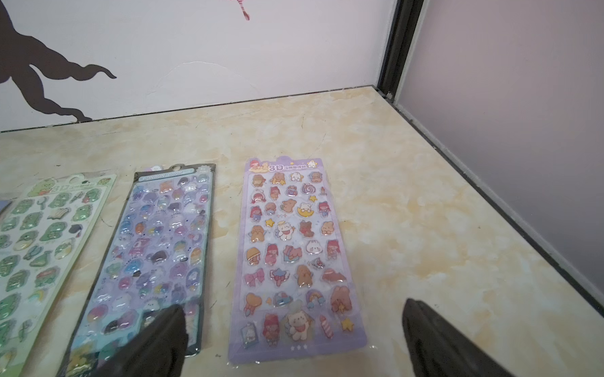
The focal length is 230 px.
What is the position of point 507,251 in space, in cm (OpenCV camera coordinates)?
(18.5, 5.3, 20.9)

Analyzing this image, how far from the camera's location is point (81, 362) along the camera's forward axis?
0.493 feet

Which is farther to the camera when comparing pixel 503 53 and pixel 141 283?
pixel 503 53

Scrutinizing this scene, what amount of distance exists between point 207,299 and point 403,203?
8.14 inches

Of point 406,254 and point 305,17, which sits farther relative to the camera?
point 305,17

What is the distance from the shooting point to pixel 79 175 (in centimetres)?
27.3

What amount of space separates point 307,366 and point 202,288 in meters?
0.10

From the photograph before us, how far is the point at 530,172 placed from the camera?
0.27 m

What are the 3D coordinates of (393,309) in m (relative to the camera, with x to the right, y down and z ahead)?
(0.070, 0.087, 0.176)

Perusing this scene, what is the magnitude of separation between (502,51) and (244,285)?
38.1 cm

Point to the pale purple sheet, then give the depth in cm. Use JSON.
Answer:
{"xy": [292, 257], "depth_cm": 20.1}

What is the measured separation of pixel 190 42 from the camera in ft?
1.18

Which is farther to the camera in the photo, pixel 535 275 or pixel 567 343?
pixel 535 275

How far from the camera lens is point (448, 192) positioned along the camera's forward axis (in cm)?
25.7

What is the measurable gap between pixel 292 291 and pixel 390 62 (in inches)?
17.23

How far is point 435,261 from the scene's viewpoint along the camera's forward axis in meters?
0.20

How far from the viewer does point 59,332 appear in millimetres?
162

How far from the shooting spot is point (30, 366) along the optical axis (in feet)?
0.49
